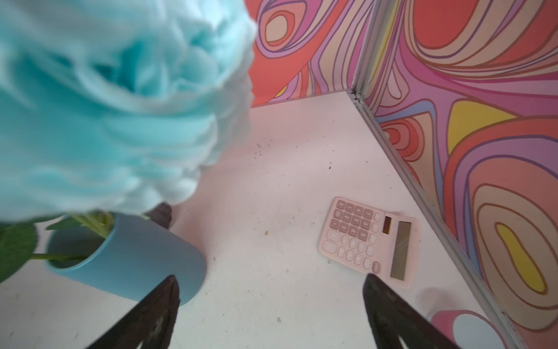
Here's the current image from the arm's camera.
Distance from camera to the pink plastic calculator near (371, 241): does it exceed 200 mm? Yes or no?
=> Yes
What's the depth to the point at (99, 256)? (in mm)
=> The camera is 188 mm from the point at (99, 256).
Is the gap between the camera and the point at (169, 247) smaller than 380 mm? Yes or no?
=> Yes
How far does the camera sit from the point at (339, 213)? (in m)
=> 0.388 m or so.
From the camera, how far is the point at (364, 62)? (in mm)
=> I'd say 588 mm.
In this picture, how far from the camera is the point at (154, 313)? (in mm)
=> Maybe 72 mm.
